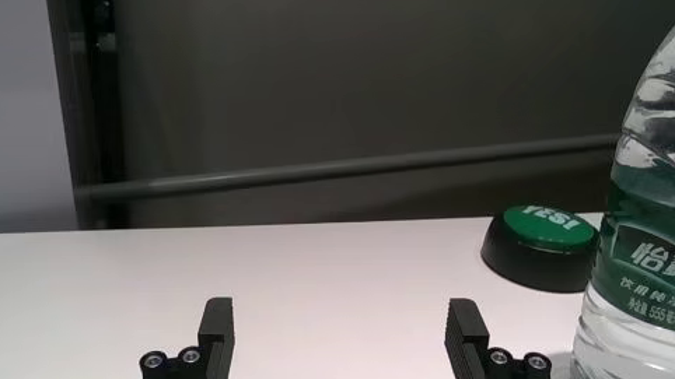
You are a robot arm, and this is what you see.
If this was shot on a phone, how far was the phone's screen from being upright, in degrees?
22
